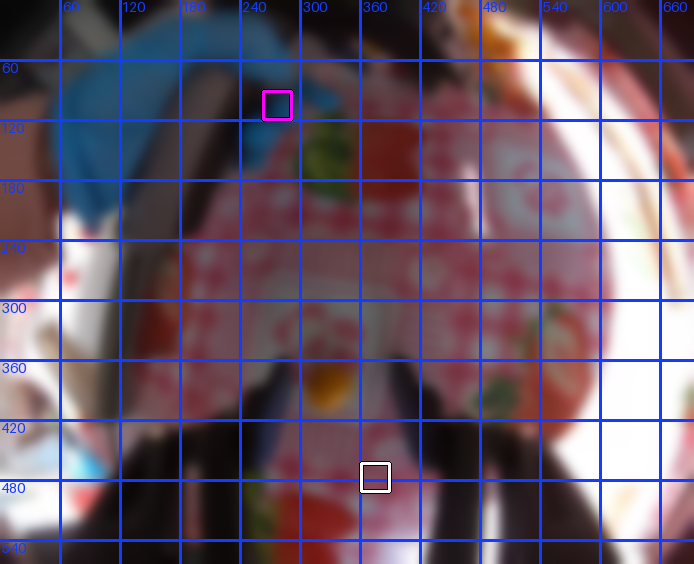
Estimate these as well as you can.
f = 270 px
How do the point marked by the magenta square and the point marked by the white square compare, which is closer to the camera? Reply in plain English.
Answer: I'd say the point marked by the magenta square.
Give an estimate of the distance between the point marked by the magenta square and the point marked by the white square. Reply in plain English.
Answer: I get 0.177 meters.
